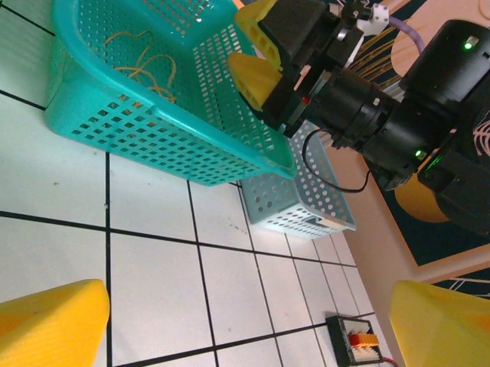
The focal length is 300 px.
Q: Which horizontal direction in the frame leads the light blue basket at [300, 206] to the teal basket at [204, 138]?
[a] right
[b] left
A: b
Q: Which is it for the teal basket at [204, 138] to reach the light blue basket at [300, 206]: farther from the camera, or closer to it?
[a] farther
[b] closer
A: a
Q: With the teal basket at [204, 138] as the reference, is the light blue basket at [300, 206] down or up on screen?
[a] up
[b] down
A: b
